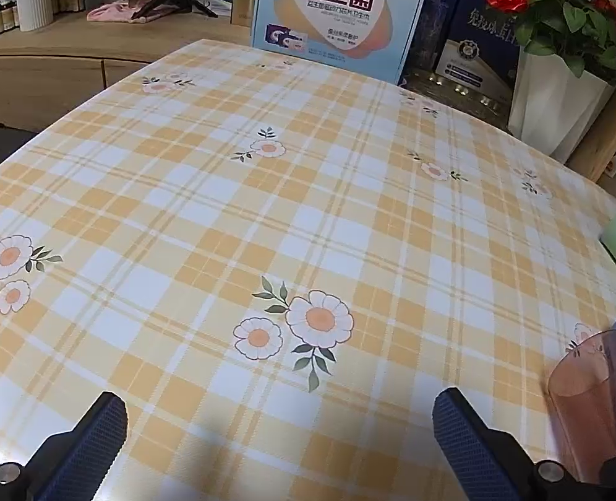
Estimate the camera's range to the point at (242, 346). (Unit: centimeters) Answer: 19.9 centimeters
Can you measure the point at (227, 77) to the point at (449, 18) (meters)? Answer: 0.506 meters
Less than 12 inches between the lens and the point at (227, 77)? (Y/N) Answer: N
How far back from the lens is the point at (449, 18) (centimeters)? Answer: 63.3 centimeters
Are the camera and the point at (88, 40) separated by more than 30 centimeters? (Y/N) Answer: Y
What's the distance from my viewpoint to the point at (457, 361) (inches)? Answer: 8.6 inches
